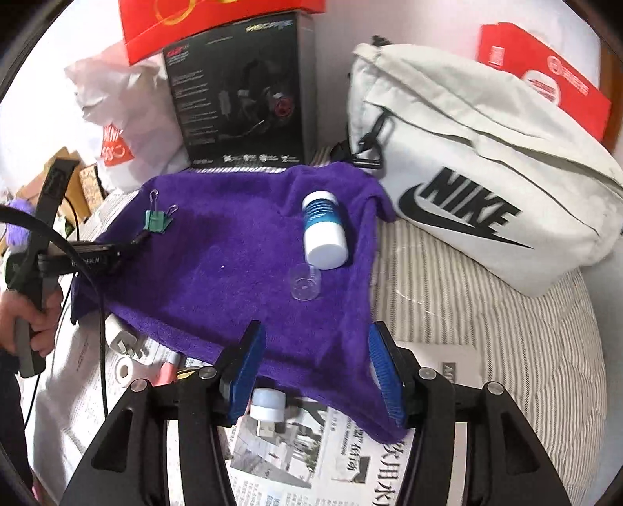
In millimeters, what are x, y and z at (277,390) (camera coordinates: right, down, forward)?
(-23, 91, 141)

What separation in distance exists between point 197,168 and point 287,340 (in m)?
0.349

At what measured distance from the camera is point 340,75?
11.93 inches

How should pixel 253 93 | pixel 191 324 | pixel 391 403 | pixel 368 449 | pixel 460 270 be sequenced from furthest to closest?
pixel 253 93 > pixel 460 270 > pixel 191 324 > pixel 368 449 > pixel 391 403

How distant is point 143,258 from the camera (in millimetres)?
243

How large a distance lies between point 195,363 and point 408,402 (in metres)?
0.172

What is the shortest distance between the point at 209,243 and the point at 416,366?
9.31 inches

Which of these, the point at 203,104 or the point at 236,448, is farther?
the point at 203,104

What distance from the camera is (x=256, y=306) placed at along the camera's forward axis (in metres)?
0.199

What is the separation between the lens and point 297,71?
236 millimetres

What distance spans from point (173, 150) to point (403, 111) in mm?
367

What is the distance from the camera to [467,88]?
0.512ft

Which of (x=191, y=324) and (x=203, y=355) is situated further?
(x=191, y=324)

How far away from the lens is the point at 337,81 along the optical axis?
0.312 metres

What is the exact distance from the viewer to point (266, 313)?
0.194 meters

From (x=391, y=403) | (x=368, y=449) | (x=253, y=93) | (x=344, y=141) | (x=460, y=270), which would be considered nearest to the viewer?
(x=391, y=403)

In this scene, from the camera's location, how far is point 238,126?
1.011 ft

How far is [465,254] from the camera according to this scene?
0.224 meters

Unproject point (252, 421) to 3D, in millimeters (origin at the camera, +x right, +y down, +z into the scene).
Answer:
(-44, 122, 141)

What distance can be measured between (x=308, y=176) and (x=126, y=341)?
0.262m

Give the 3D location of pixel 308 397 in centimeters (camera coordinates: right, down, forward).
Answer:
(-0.2, 10.4, 15.2)

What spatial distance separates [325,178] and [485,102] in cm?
19.9

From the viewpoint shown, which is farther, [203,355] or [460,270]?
[460,270]
